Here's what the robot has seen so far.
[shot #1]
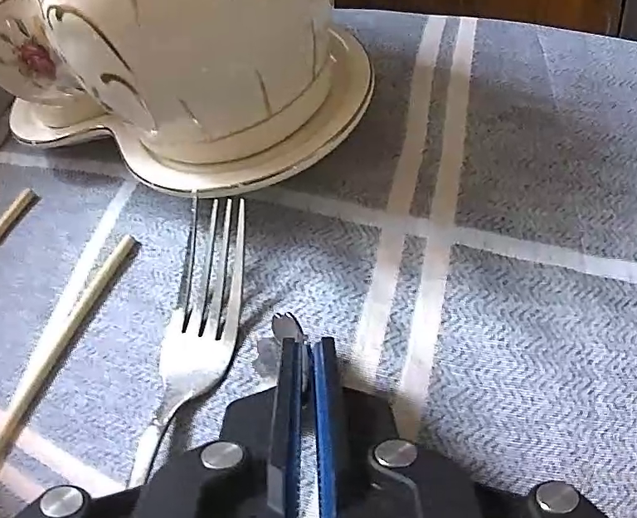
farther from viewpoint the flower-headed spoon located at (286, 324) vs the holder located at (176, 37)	the flower-headed spoon
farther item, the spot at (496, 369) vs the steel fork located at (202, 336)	the steel fork located at (202, 336)
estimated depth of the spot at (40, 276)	7.2 in
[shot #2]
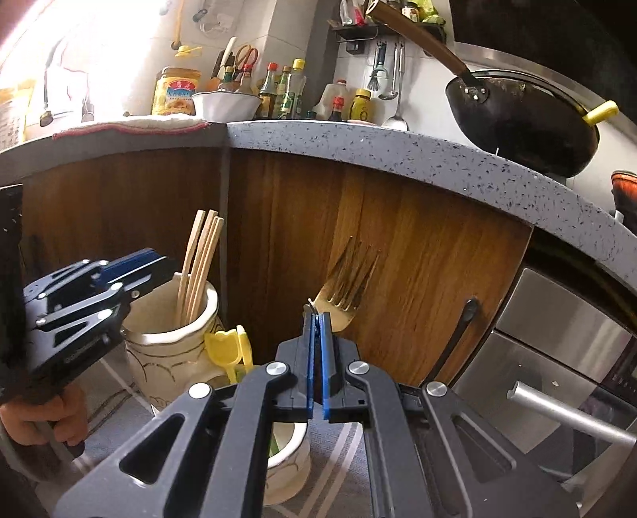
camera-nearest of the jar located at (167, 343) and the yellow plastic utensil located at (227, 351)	the jar
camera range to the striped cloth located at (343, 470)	6.9 in
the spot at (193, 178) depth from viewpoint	14.8 in
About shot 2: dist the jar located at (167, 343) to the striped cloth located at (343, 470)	8.0 in
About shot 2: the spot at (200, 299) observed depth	6.7 in
